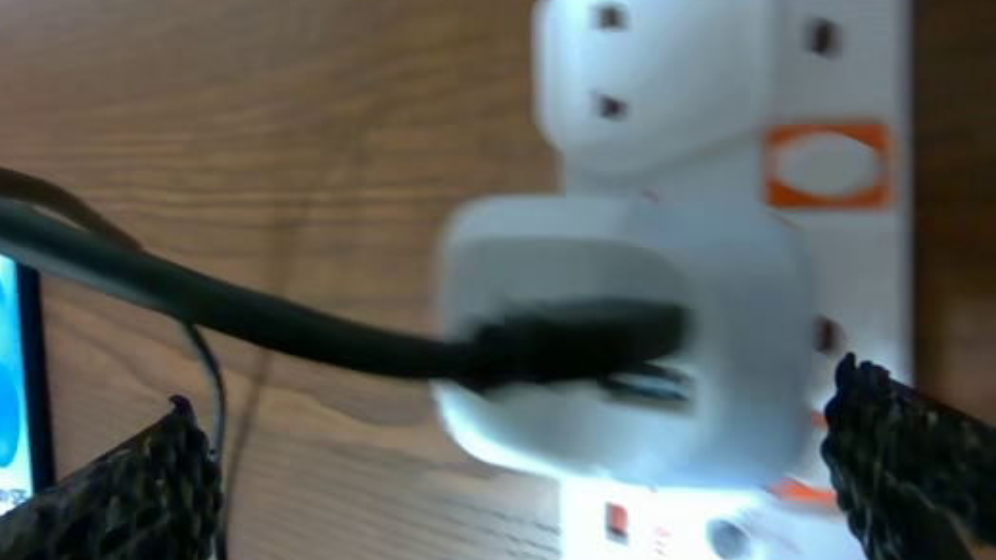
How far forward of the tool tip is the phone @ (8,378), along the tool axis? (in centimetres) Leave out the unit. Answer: 18.3
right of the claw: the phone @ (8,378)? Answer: no
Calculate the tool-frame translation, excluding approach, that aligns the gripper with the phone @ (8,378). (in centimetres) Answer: 25.5 to the left, then 13.6 down
